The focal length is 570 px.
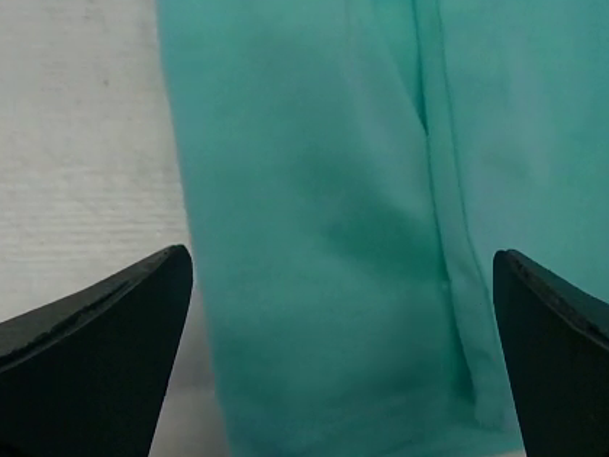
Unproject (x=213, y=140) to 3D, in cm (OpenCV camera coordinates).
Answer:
(-3.4, -3.3, 21.7)

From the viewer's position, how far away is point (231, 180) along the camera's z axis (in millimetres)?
217

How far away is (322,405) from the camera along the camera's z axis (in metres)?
0.211

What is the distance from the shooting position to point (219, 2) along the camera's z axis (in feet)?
0.732

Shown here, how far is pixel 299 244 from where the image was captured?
217mm

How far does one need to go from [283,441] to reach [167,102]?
131 mm

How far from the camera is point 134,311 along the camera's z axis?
4.65 inches

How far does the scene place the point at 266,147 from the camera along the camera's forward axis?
0.219 metres

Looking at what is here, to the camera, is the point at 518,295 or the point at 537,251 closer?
the point at 518,295

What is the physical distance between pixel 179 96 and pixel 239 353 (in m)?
0.097

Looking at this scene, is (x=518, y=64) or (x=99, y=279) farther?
(x=518, y=64)

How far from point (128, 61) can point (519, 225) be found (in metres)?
0.169

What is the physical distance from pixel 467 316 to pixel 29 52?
0.188m

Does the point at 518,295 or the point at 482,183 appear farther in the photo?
the point at 482,183

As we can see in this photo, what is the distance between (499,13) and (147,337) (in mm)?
206

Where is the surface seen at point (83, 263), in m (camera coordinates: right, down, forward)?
(-0.076, 0.012, 0.207)

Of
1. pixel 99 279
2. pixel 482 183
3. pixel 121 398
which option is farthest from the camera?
pixel 482 183

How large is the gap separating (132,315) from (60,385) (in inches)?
1.06

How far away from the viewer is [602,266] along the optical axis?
237 millimetres

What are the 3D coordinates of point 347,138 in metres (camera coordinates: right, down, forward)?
(0.017, -0.036, 0.224)

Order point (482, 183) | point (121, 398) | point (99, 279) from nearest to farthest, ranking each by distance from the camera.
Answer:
point (121, 398) → point (99, 279) → point (482, 183)

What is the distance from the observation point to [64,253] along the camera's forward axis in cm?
20.7

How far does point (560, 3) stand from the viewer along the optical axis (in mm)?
249
